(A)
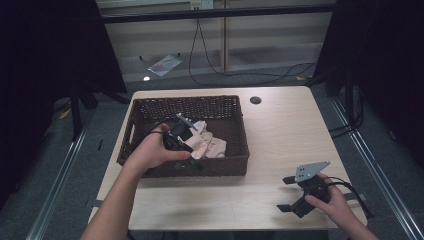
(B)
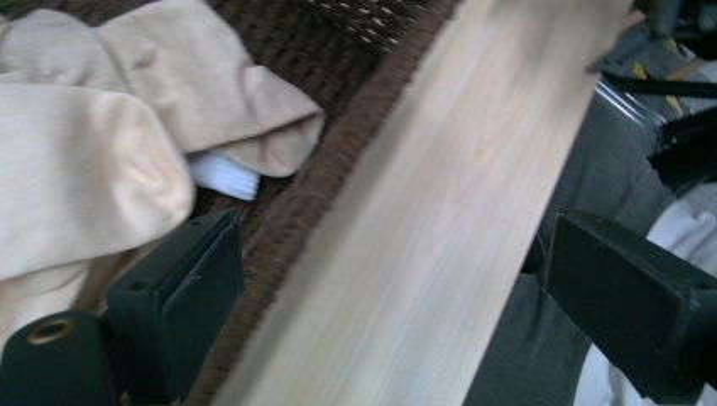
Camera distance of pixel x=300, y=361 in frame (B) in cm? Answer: Roughly 21.6 cm.
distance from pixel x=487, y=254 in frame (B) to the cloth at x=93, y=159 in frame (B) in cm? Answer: Roughly 24.7 cm.
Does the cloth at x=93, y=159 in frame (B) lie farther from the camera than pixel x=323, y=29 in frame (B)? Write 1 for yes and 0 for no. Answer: 0
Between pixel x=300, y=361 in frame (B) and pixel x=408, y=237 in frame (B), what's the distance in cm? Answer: Roughly 10.3 cm.
